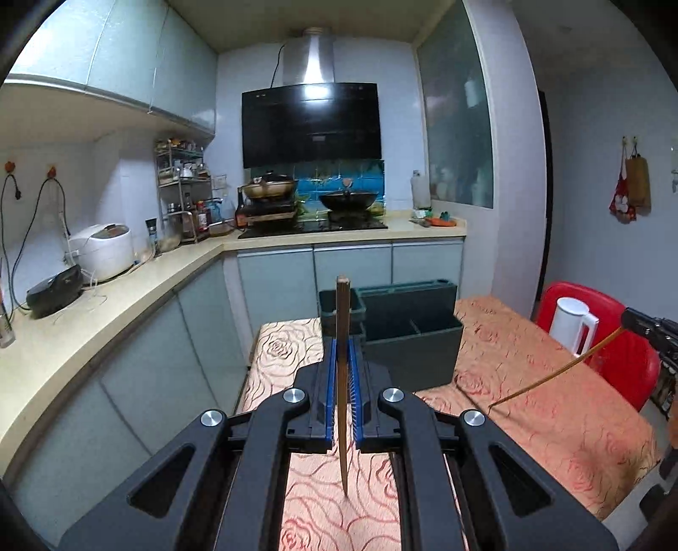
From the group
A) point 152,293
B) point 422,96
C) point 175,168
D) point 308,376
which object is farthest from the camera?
point 422,96

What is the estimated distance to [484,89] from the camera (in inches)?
29.34

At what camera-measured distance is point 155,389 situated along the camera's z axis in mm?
544

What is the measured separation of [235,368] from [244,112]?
1481mm

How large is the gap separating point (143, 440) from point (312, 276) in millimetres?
976

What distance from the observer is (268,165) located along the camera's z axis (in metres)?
1.43

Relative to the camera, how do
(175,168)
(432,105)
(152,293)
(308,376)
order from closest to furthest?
(308,376), (152,293), (175,168), (432,105)

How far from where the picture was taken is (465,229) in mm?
1175

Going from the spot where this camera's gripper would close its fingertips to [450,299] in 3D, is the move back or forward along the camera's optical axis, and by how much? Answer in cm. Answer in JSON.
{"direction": "forward", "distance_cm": 24.8}

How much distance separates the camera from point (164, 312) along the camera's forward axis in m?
0.66

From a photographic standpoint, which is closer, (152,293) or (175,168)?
(152,293)

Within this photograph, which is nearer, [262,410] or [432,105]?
[262,410]

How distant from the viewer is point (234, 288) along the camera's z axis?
1222 mm

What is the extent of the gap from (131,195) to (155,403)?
3.062ft

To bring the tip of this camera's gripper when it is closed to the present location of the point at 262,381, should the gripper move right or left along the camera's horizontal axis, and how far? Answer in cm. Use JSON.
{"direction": "left", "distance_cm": 13.6}

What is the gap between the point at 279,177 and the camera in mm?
1296

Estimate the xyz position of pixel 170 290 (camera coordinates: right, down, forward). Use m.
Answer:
(-0.535, 0.029, 0.707)

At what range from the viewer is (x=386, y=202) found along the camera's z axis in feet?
5.46

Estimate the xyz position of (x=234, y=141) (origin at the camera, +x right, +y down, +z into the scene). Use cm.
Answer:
(-69.1, -92.6, 145.1)

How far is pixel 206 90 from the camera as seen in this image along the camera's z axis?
3.812ft

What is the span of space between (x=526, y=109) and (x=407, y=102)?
0.91 meters

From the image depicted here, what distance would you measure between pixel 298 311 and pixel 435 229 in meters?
0.78

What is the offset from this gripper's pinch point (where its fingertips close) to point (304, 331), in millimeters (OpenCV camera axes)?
(-79, 80, 459)

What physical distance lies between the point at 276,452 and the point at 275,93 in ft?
5.67

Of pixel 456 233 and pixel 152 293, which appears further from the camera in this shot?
pixel 456 233

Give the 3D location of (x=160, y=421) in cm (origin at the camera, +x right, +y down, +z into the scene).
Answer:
(-49.9, 39.2, 52.8)

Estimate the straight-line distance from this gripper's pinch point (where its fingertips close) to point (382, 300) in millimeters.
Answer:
242
